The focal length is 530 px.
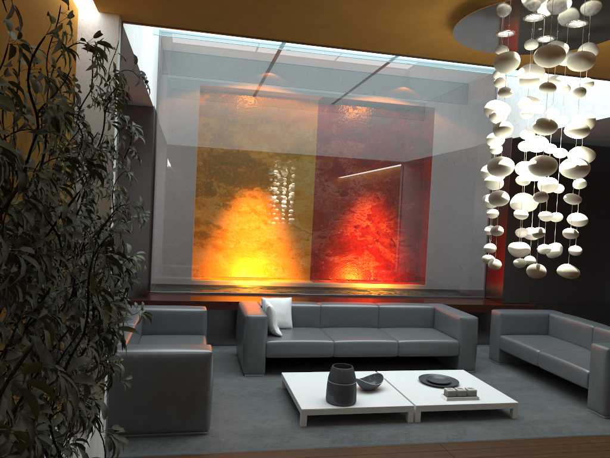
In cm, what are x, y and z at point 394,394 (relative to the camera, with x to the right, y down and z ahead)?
(82, 152, 485)

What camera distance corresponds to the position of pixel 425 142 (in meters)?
7.85

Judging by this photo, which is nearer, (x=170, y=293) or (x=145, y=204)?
(x=145, y=204)

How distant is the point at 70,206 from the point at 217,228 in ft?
17.8

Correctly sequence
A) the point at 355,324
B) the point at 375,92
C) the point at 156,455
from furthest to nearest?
the point at 375,92
the point at 355,324
the point at 156,455

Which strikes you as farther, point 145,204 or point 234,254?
point 234,254

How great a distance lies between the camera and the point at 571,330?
631 cm

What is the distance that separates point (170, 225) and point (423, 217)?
367cm

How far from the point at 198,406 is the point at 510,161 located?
2874 millimetres

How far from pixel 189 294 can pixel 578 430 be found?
4.79 m

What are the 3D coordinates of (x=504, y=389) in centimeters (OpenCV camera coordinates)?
(214, 171, 565)

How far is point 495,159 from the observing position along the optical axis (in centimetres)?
300

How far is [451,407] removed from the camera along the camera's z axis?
4663mm

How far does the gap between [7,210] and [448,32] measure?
9.69ft

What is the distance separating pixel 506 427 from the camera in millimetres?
4591

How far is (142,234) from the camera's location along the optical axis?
21.6 ft

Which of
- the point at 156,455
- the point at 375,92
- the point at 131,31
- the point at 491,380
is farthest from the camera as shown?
the point at 375,92

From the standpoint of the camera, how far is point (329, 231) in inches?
299

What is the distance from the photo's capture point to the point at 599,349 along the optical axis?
499cm

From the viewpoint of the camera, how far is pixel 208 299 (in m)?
6.86

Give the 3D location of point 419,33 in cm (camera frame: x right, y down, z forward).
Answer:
(76, -130, 352)

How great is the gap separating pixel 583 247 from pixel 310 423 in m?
5.57

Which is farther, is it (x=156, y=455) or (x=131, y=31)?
(x=131, y=31)
